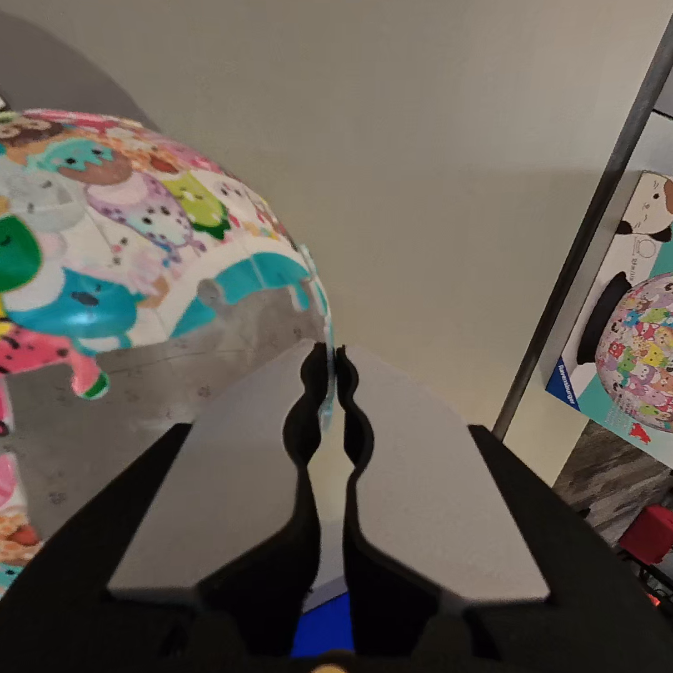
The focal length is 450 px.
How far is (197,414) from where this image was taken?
9.2 cm

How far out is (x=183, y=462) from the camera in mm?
81

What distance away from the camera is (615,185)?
13.39 inches

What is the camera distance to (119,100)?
0.551 ft

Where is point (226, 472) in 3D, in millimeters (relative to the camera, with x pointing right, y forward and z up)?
(-20, 80, -25)

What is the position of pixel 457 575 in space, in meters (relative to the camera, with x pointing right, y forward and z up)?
(0.018, 0.062, -0.035)

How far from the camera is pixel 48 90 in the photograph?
15.7cm

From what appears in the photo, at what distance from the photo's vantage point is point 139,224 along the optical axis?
0.276ft

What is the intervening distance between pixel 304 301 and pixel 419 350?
206mm

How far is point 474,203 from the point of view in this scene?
0.908 ft

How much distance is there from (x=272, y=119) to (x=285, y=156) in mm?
15

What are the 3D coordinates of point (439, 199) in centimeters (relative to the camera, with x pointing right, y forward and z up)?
(5.7, 26.1, 7.4)

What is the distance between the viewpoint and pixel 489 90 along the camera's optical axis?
24.9 centimetres

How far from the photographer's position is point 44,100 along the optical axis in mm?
157
